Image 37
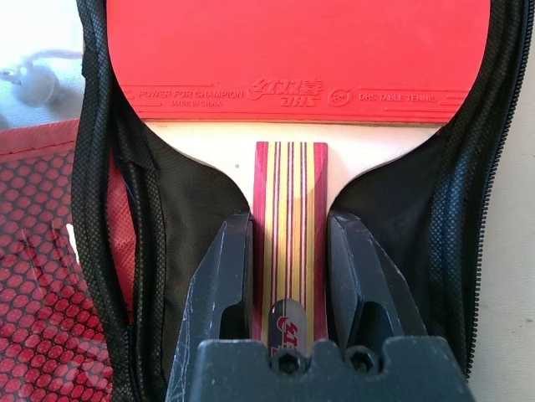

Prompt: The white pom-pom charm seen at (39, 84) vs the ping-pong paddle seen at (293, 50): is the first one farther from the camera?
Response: Yes

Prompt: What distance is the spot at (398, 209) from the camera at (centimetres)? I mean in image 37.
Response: 12.3cm

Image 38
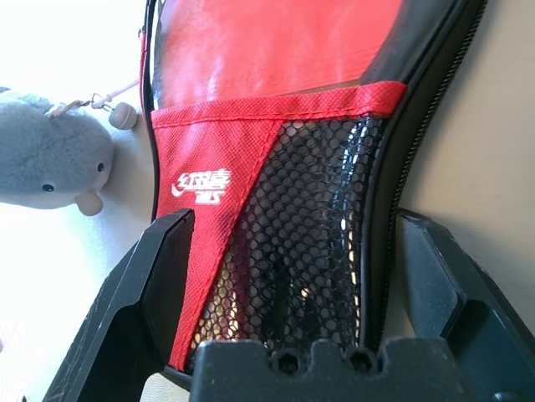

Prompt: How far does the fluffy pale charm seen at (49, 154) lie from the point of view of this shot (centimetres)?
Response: 19.0cm

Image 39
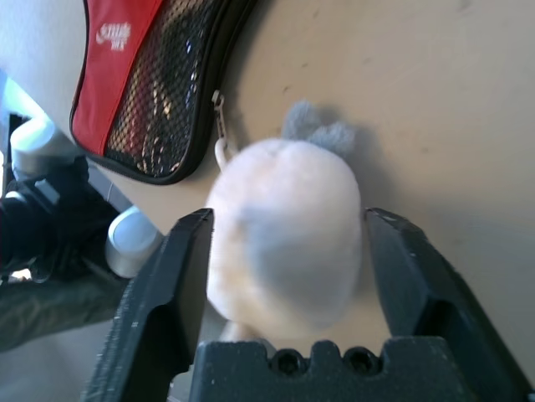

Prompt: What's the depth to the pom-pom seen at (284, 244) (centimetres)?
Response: 12.7cm

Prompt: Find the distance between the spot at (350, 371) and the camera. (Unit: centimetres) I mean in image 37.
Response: 5.7cm

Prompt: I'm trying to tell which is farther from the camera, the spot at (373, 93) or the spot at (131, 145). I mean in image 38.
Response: The spot at (131, 145)

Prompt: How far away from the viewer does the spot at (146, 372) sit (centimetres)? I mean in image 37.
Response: 12.3cm

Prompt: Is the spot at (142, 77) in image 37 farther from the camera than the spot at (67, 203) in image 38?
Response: No

